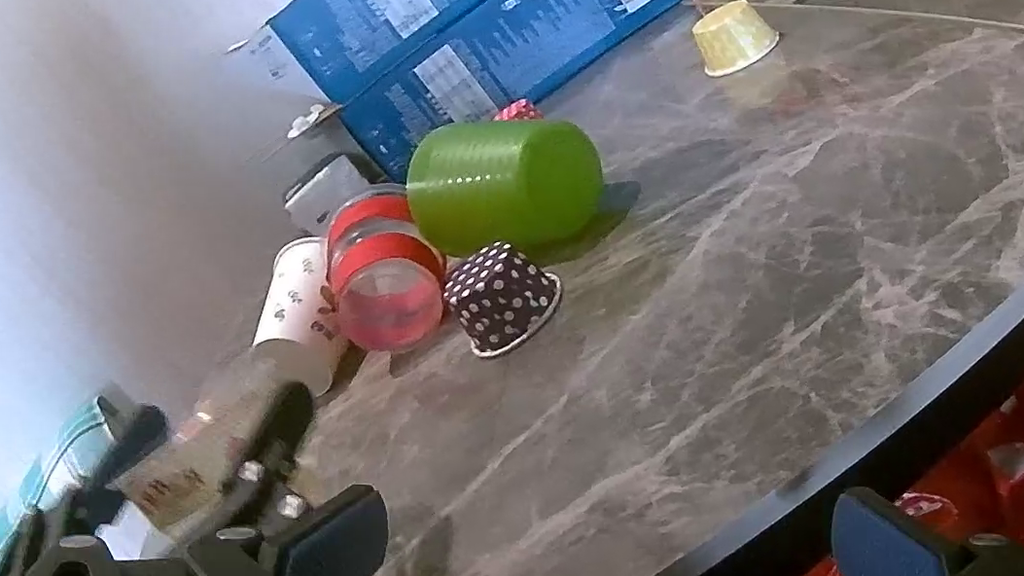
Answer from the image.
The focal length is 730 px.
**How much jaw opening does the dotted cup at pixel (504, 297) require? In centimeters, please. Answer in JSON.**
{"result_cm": 4.5}

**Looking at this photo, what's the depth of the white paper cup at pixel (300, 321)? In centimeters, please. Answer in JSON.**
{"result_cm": 39.0}

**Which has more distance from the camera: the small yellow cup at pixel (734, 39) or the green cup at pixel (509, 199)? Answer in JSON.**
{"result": "small yellow cup"}

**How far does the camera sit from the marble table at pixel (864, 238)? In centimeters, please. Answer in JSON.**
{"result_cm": 22.3}

